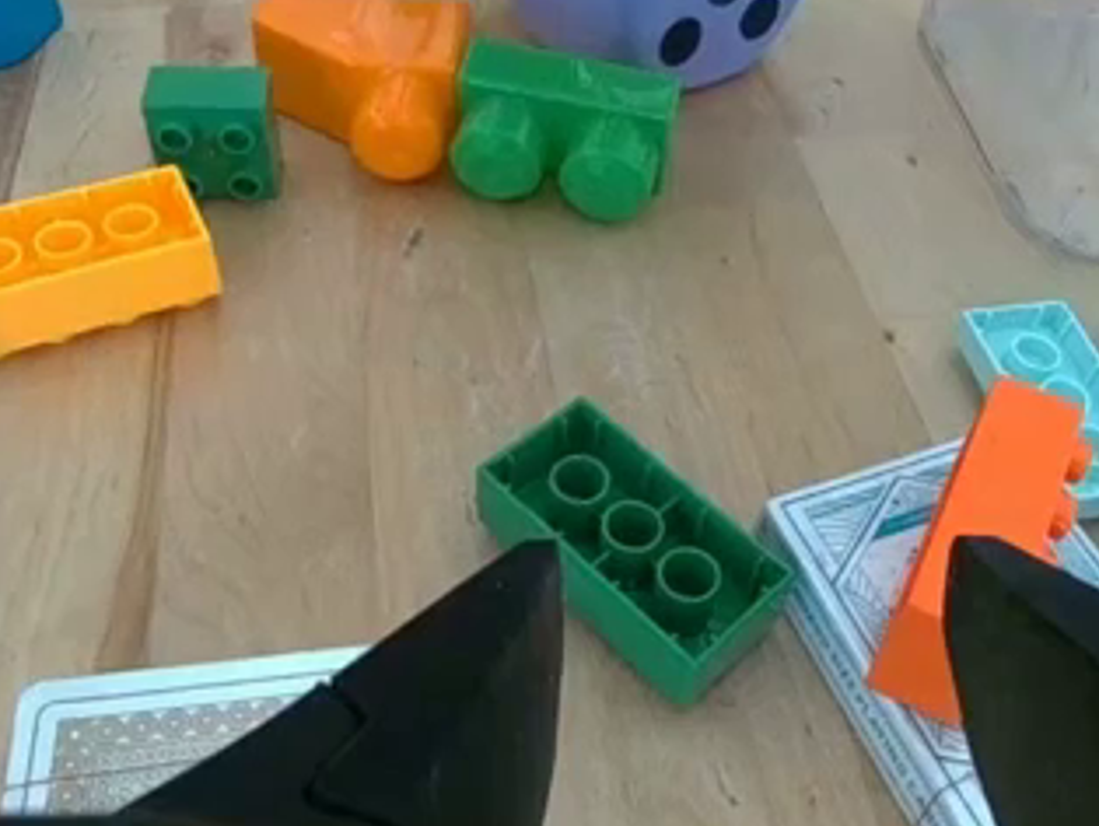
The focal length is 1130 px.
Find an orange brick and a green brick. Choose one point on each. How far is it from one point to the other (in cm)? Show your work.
Orange brick: at (999, 460), depth ≈ 22.1 cm
Green brick: at (635, 554), depth ≈ 23.2 cm
Difference across the image ≈ 7.4 cm
Depth difference = 23.2 - 22.1 = 1.1 cm
Total distance = sqrt(difference across the image^2 + depth difference^2) = sqrt(7.4^2 + 1.1^2) = 7.5 cm
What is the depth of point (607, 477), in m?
0.244
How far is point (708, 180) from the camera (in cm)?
35.1
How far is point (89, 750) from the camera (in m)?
0.196
